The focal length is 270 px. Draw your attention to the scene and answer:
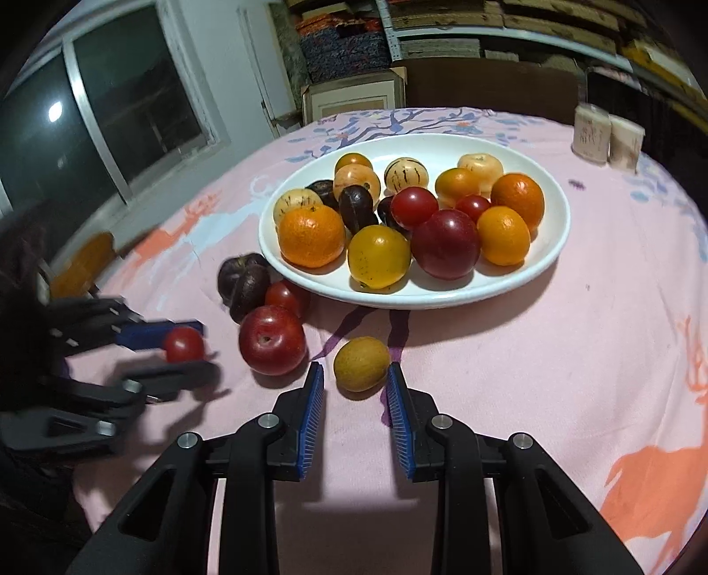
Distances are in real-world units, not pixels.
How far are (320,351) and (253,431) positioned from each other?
88 millimetres

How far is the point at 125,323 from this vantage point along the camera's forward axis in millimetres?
125

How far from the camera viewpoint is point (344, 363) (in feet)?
0.396

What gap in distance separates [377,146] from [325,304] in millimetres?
217

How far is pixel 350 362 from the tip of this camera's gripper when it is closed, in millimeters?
14

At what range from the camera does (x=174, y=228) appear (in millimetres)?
338

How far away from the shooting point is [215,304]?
21.0 cm

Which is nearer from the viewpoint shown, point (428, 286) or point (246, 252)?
point (428, 286)

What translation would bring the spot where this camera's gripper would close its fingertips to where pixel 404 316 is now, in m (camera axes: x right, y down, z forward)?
(0.028, -0.028, 0.033)

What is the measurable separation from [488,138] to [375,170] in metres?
0.220

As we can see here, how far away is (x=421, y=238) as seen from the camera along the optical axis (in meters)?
0.147

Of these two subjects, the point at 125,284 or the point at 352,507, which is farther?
the point at 125,284

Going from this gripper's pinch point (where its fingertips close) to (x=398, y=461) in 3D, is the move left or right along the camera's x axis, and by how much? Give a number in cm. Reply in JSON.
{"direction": "right", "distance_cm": 1.8}

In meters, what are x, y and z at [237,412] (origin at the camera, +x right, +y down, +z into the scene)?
(-0.070, 0.065, 0.140)

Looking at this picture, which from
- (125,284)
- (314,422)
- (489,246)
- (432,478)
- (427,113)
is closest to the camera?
(432,478)

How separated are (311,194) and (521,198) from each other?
6.10 inches

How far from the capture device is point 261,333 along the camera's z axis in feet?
0.438

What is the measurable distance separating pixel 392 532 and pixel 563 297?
0.545 ft

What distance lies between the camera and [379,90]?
1054 mm

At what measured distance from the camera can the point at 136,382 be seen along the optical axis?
0.316ft

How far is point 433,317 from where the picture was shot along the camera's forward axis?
0.514ft

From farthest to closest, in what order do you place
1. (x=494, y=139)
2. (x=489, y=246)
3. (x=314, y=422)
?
(x=494, y=139) → (x=489, y=246) → (x=314, y=422)

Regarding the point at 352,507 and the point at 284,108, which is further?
the point at 284,108

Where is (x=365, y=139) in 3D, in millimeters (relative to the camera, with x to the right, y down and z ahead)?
(16, -268, 395)

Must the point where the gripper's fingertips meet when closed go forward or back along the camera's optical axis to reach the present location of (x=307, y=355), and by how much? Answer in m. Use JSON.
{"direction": "forward", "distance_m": 0.030}

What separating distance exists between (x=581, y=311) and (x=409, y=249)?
0.395 ft

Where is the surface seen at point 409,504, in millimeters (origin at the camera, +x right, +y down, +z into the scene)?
(24, 88, 93)
